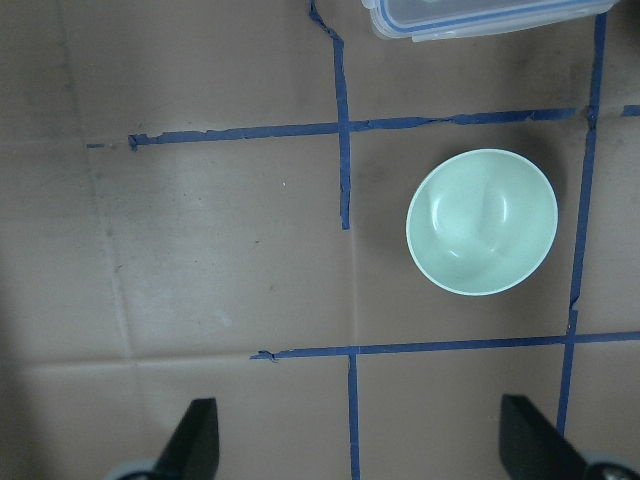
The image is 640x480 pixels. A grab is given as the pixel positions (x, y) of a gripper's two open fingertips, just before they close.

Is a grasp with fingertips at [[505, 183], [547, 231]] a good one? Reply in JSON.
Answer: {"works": false, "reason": "slips"}

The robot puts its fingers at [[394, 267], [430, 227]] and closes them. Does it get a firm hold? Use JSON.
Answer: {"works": false, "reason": "slips"}

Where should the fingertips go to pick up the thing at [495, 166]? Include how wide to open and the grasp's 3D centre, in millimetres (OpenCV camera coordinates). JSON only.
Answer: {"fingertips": [[419, 279], [453, 238]], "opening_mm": 52, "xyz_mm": [109, 22, 457]}

